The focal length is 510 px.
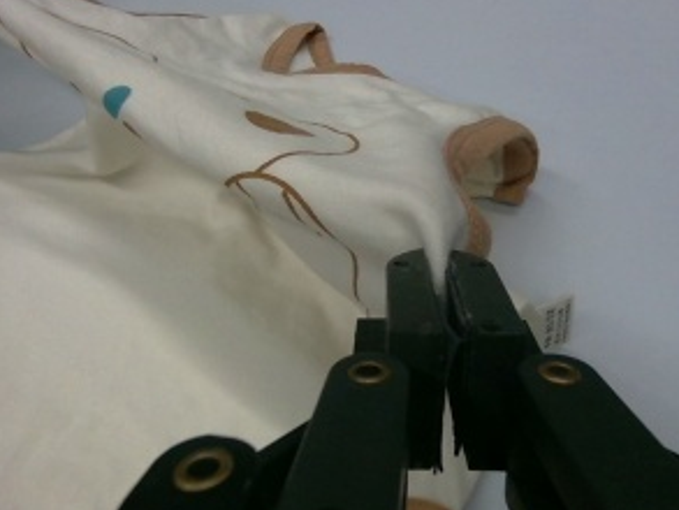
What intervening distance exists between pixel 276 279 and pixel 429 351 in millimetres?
128

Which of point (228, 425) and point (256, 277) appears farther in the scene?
point (256, 277)

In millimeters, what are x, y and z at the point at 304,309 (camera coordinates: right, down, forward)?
(-12, 20, 188)

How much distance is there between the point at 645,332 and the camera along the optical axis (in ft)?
0.529

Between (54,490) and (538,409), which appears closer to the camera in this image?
(538,409)

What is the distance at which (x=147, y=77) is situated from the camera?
0.629 ft

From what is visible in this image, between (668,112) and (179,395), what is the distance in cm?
23.5

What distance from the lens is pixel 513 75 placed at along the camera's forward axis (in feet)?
0.808

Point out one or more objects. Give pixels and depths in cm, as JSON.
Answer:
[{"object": "fabric", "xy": [193, 193], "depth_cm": 22.9}, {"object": "small white label", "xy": [555, 321], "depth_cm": 16.7}]

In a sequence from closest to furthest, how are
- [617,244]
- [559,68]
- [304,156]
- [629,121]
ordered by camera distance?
1. [304,156]
2. [617,244]
3. [629,121]
4. [559,68]

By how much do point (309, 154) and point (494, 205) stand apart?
86 millimetres

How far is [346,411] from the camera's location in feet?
0.204

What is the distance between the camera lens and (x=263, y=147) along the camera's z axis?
0.167 meters

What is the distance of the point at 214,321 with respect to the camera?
0.625 ft

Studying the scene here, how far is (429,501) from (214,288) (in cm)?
11.4

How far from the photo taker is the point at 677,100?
0.216m

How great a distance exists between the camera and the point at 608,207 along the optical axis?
0.192 m

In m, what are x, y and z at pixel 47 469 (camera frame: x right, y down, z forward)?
(-0.095, 0.070, 0.173)
